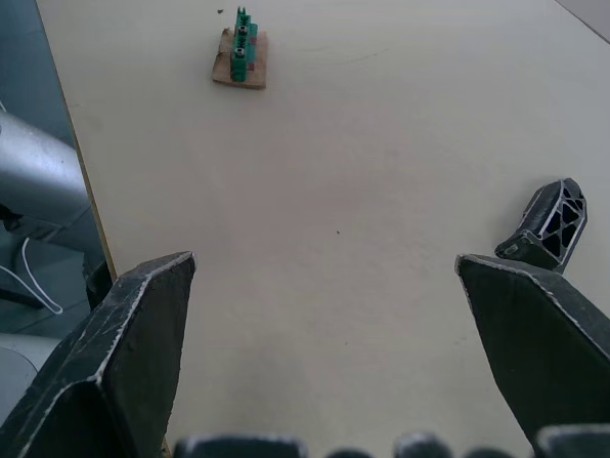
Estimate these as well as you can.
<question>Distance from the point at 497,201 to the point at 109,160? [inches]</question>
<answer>7.5 inches</answer>
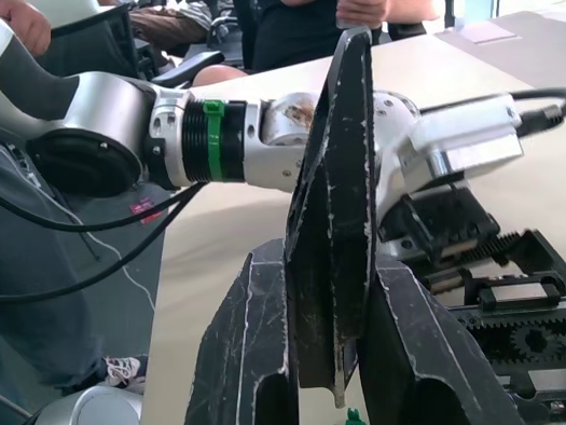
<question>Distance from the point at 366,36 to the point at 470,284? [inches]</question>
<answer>4.9 inches</answer>
